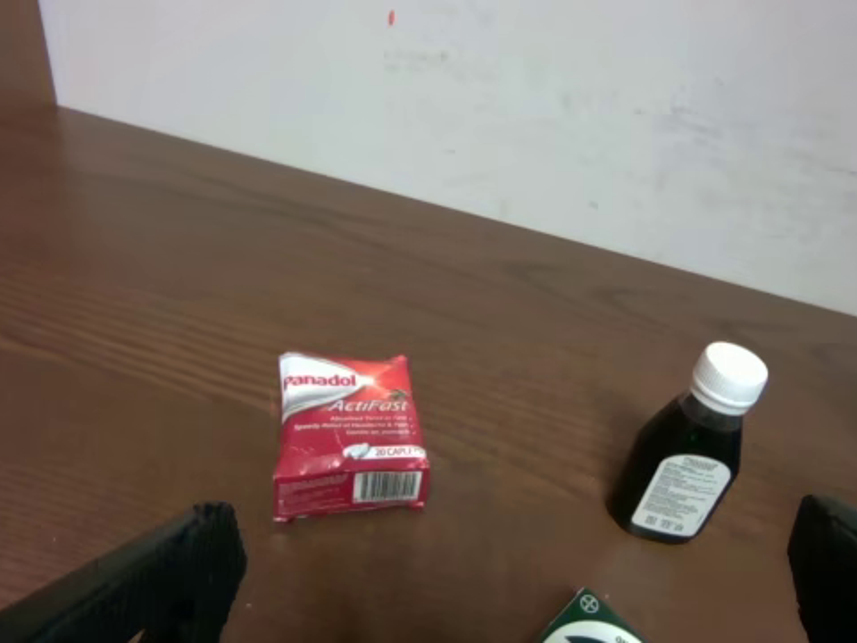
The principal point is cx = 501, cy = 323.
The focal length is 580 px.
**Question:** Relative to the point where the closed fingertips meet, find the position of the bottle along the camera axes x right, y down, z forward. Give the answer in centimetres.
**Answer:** [8.7, 3.5, 18.1]

